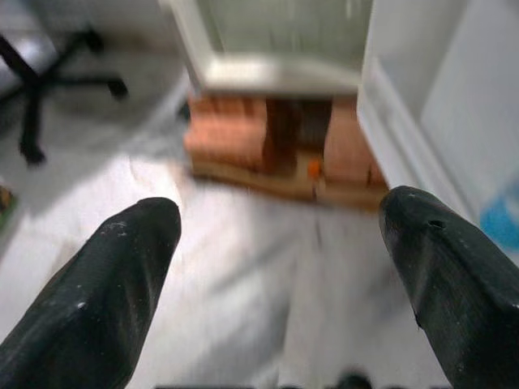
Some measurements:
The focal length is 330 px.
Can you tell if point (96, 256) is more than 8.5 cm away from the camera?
no

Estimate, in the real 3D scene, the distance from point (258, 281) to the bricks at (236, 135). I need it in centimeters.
about 35.5 cm

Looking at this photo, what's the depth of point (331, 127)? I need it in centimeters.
about 70.3 cm

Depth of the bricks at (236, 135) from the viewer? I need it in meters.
about 0.820 m

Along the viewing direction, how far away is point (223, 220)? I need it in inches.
about 33.7 in

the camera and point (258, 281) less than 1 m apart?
yes

